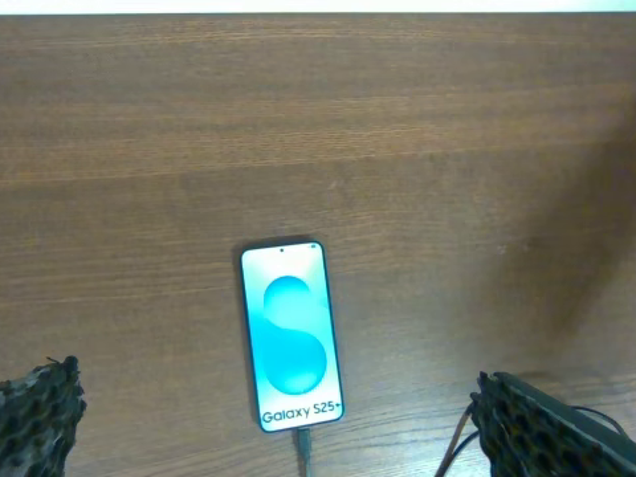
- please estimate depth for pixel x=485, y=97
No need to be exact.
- 18 inches.
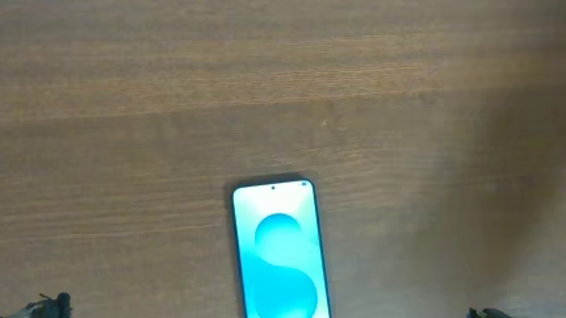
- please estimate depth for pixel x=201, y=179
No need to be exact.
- 15 inches.
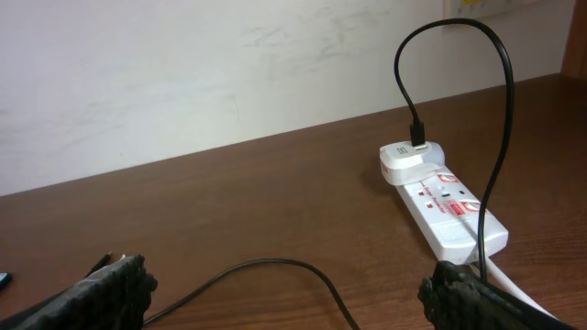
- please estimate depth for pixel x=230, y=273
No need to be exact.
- 13 inches.
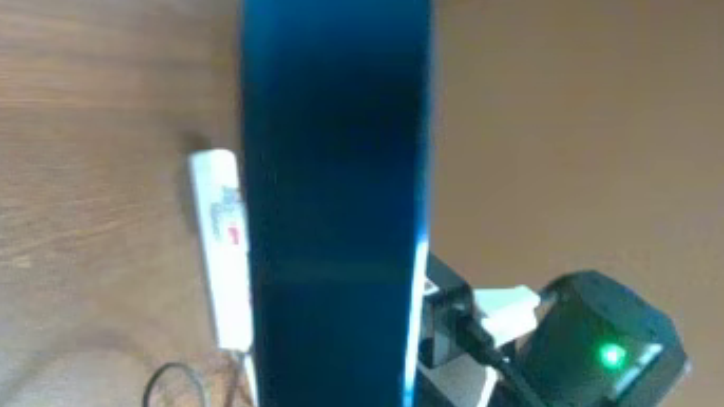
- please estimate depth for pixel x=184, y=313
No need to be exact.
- 25 inches.
